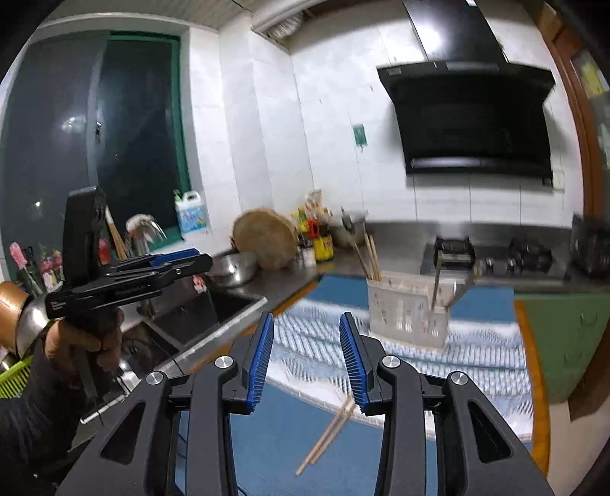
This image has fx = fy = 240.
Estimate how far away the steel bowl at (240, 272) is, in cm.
111.2
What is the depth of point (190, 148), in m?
1.07
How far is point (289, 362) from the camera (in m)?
0.50
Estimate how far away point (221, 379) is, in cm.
6.9
